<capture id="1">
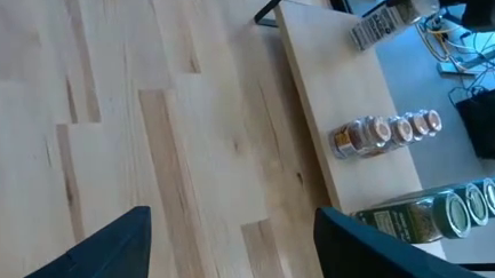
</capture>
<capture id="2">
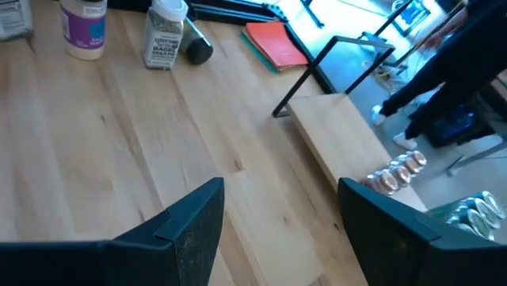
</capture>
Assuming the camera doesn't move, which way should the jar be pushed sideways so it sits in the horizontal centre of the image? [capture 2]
right
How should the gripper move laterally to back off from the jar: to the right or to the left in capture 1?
left
